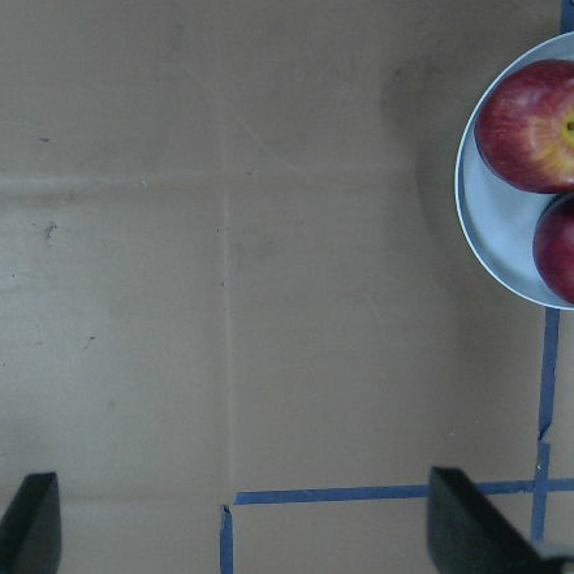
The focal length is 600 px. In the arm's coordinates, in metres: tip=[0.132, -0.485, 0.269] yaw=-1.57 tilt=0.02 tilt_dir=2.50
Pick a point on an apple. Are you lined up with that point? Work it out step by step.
Apple: at (544, 120)
Going straight down, the gripper lands at: (217, 309)
Error right in the image ≈ 0.184 m
Error up in the image ≈ 0.119 m
Image right, in the arm's axes = (cos(yaw), sin(yaw)) = (cos(-1.57), sin(-1.57)) = (0.001, -1.000)
Image up, in the arm's axes = (-sin(yaw), cos(yaw)) = (1.000, 0.001)
Move = error right × image right + error up × image up = 0.184 × (0.001, -1.000) + 0.119 × (1.000, 0.001) = (0.119, -0.184) m
New position = tip + move = (0.132, -0.485) + (0.119, -0.184) = (0.251, -0.669) m
Distance to move = √(0.119² + (-0.184)²) = 0.219 m
Lined up (within 0.02 m)? 0.219 ≥ 0.02, so no
